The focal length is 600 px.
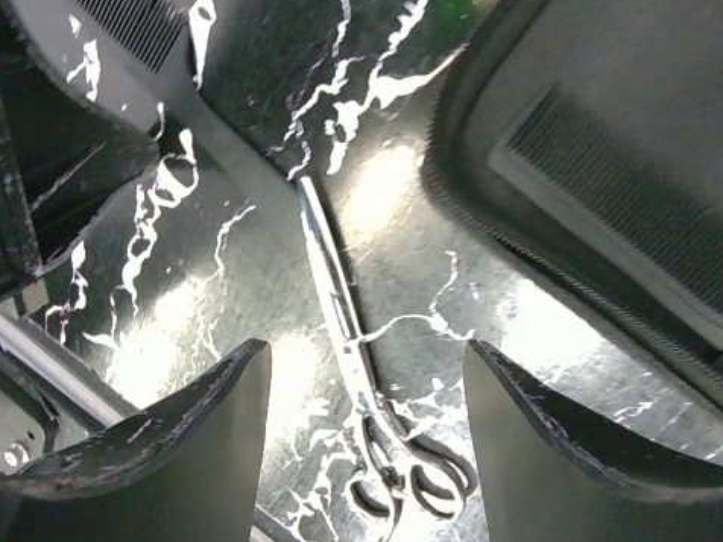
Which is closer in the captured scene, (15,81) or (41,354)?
(15,81)

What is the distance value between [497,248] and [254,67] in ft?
0.36

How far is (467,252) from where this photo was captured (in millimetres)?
201

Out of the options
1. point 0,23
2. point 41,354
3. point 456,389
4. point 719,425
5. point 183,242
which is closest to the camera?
point 0,23

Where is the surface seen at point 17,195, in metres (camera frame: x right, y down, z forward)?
(-0.092, -0.020, 0.159)

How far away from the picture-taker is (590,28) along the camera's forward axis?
0.15 m

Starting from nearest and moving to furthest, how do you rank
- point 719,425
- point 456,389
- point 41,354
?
point 719,425 → point 456,389 → point 41,354

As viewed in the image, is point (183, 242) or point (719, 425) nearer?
point (719, 425)

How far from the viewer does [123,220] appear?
268mm

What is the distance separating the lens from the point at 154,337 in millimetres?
287

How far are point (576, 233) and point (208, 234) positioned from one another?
0.489 ft

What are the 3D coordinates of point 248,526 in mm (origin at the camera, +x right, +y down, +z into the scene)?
(-24, 54, 125)

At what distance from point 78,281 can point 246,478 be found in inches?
8.36

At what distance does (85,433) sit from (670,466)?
1.114ft

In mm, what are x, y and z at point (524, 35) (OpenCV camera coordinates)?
(44, -63, 159)

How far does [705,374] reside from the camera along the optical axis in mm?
160

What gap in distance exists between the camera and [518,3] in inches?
6.02

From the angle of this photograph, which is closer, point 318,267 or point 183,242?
point 318,267

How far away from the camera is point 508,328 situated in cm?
20.4

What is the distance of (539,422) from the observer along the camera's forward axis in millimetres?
90

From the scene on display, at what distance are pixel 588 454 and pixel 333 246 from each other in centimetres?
15.4

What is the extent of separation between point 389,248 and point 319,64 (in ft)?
0.22

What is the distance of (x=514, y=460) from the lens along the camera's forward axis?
9.9cm
